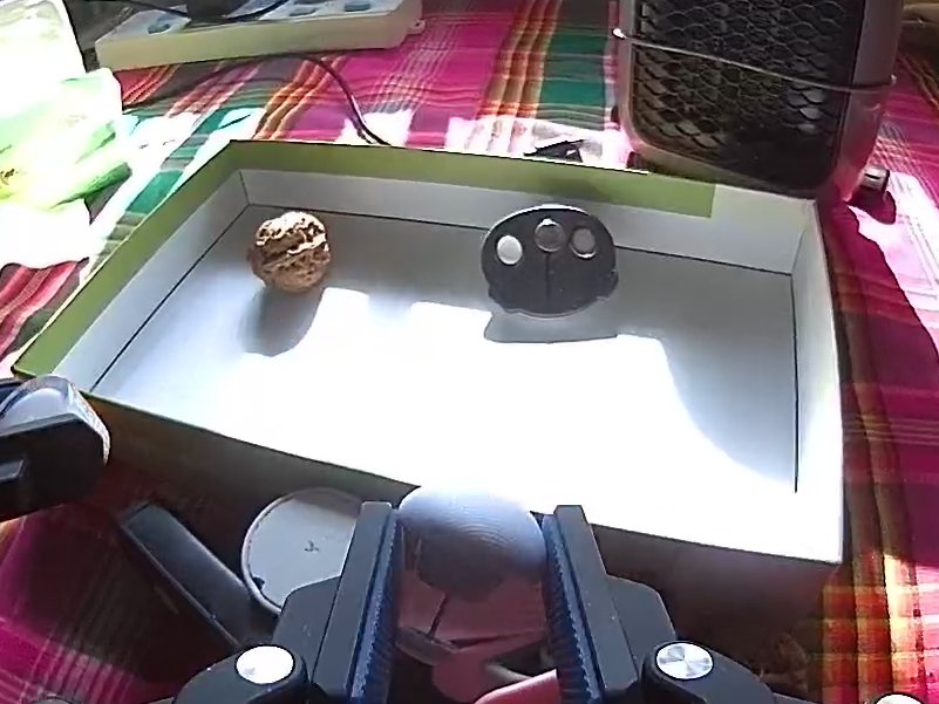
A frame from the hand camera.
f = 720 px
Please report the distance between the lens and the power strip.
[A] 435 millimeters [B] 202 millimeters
[A] 435 millimeters
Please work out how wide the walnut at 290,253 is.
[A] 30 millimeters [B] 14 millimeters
[A] 30 millimeters
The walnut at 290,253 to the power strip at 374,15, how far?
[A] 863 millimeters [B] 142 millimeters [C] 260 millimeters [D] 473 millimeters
[C] 260 millimeters
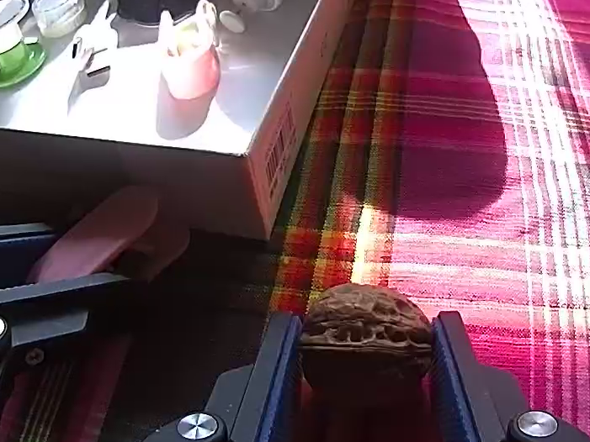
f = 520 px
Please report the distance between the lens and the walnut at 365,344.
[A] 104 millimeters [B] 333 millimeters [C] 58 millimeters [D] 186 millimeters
[A] 104 millimeters
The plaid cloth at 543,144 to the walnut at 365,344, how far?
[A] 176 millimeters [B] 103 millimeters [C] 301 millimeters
[B] 103 millimeters
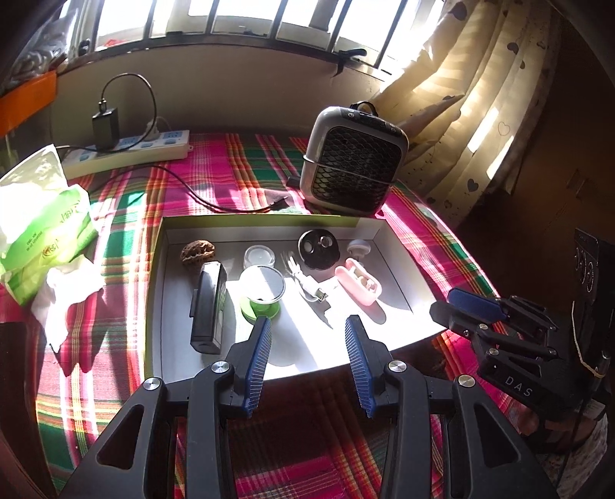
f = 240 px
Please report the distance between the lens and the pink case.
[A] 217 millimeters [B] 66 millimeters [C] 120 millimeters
[A] 217 millimeters
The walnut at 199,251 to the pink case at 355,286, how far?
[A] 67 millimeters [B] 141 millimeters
[B] 141 millimeters
